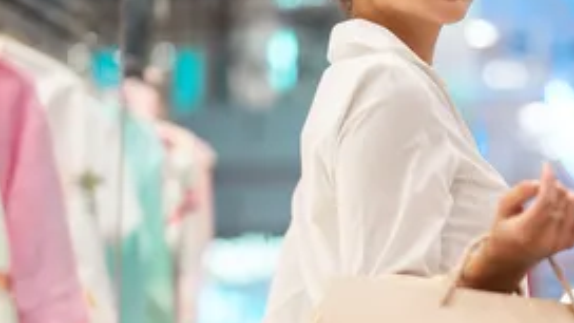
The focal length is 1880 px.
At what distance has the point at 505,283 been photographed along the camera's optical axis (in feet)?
5.29

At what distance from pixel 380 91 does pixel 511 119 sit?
4442 millimetres

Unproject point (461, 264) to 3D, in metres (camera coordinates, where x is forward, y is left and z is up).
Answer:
(1.52, -0.14, -0.08)

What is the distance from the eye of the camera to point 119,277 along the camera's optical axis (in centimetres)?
353

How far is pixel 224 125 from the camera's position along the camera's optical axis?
4.49m

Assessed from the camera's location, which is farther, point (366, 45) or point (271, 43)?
point (271, 43)

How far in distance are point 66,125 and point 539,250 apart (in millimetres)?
1873

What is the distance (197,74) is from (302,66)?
0.25 meters

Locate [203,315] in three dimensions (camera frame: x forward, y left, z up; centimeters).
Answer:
(433, 19, -35)

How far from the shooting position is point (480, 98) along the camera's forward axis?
5356 mm

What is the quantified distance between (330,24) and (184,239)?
0.60m

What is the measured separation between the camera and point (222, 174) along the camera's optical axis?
445 centimetres

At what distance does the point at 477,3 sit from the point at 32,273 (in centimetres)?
242

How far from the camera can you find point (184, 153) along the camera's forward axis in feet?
13.9

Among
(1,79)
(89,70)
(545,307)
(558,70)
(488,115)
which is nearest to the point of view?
(545,307)

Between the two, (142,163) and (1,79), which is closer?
(1,79)

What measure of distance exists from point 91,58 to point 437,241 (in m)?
1.90

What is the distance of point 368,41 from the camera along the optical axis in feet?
5.96

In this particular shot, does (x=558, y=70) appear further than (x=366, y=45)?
Yes

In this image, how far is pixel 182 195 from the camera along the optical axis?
420cm

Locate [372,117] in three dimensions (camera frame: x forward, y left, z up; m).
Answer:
(1.70, -0.08, 0.04)

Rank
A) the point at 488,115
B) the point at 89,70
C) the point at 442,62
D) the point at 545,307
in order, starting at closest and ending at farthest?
1. the point at 545,307
2. the point at 89,70
3. the point at 442,62
4. the point at 488,115

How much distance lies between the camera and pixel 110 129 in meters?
3.50
